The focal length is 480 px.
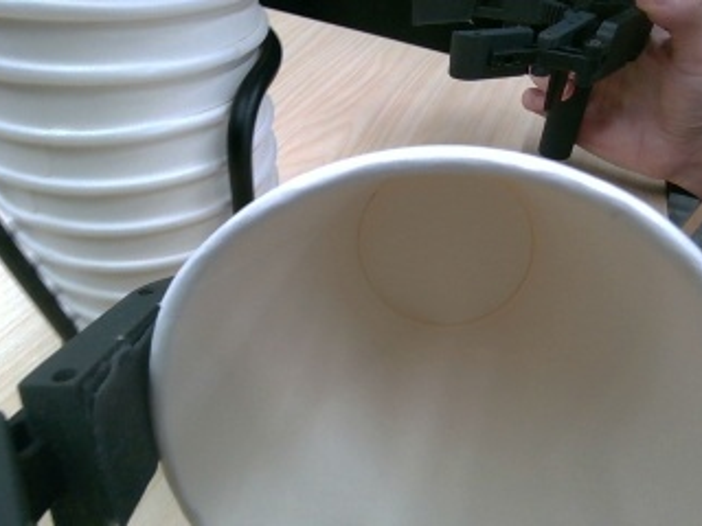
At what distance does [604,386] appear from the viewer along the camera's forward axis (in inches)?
3.13

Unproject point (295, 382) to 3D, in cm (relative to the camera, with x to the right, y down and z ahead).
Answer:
(-1.1, 2.3, 9.2)

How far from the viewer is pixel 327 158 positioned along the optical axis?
33.8 cm

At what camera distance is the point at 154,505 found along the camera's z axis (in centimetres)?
17.0

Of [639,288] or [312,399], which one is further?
[312,399]

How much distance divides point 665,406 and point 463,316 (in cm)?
6.4

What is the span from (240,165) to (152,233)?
32mm

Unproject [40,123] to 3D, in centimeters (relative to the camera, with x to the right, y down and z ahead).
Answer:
(-7.0, -3.1, 10.9)

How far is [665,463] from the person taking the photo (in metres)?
0.07

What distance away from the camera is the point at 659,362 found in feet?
0.23

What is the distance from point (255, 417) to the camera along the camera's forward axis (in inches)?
3.32

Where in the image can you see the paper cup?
[450,362]

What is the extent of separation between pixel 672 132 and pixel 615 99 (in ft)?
0.14

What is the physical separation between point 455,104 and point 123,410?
419 mm

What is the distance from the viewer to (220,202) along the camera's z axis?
5.54 inches

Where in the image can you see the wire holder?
(251, 110)

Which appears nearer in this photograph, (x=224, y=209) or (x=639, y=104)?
(x=224, y=209)

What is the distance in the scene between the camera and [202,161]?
129mm
